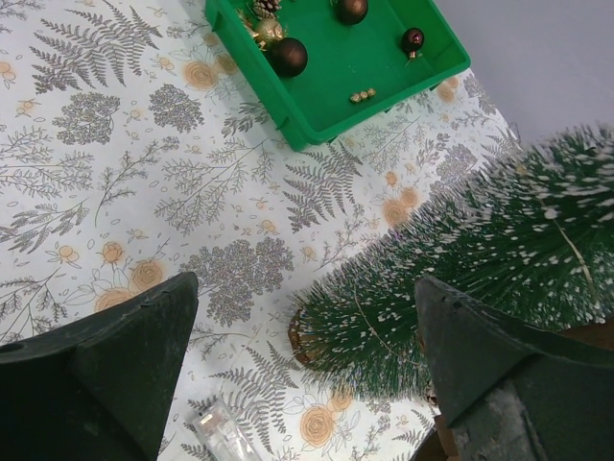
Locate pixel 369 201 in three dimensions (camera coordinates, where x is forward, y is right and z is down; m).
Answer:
(0.518, 0.085, -0.045)

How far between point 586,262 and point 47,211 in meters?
0.41

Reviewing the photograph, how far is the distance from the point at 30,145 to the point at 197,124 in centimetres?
16.5

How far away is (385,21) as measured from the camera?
628 mm

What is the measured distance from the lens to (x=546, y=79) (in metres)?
0.67

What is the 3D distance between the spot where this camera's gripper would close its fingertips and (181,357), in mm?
52

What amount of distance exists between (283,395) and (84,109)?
0.36 metres

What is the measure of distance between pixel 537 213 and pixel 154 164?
36.9 centimetres

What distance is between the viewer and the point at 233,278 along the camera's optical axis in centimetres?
40.6

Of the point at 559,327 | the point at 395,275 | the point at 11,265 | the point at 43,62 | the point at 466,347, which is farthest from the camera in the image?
the point at 43,62

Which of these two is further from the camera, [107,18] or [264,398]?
[107,18]

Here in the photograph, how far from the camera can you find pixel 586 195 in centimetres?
13.2

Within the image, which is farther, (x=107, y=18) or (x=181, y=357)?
(x=107, y=18)

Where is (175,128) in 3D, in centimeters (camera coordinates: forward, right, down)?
(42.3, -15.1, -12.0)

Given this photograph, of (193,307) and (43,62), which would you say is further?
(43,62)

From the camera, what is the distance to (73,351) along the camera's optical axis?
0.234ft

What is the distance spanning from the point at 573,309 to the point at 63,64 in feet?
1.58

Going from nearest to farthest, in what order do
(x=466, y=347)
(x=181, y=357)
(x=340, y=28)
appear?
(x=466, y=347), (x=181, y=357), (x=340, y=28)

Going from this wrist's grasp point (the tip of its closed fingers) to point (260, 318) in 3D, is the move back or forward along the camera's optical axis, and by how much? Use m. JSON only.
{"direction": "forward", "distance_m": 0.258}

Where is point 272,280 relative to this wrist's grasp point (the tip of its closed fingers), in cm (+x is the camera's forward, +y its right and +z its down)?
(27.6, -3.8, 3.4)

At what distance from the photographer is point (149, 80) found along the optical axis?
425 mm

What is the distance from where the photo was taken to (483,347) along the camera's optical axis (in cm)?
9.0

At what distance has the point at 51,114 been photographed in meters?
0.37

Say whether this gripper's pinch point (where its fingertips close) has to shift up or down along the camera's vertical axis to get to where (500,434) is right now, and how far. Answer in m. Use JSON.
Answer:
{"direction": "down", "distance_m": 0.025}

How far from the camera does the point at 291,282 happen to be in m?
0.43

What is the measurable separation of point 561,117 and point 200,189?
667mm

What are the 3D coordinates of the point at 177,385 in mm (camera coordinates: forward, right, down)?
(355, -125, 145)
